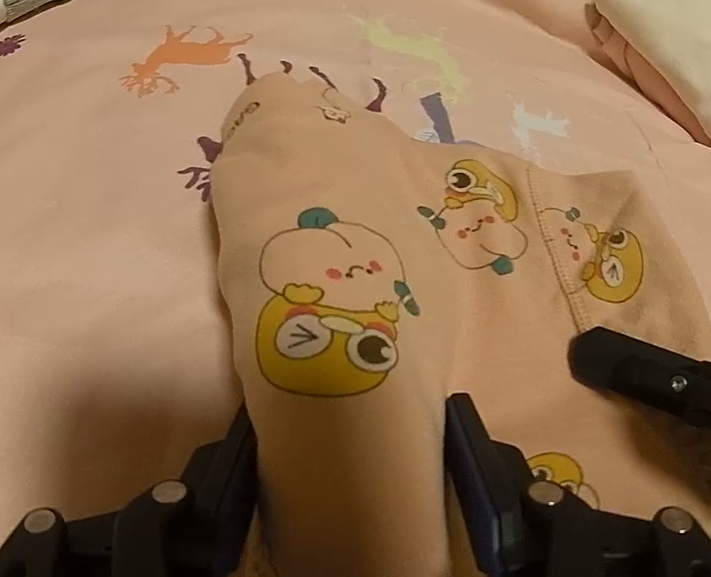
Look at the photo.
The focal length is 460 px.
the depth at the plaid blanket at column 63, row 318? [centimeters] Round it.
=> No plaid blanket in view, so I can't say.
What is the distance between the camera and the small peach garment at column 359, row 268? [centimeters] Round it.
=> 11 cm
